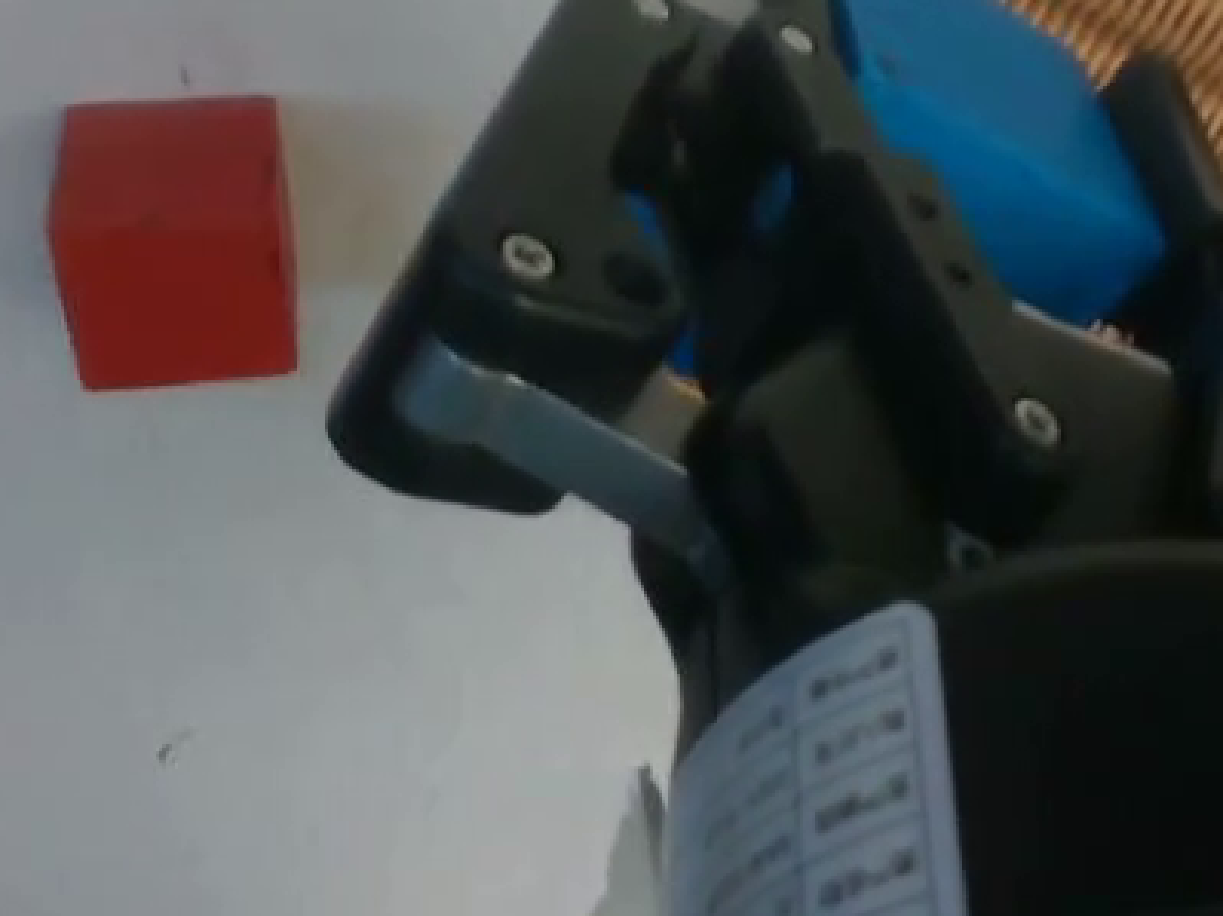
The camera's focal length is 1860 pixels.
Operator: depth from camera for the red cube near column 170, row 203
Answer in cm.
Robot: Approximately 41.6cm
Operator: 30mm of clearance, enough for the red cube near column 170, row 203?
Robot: No
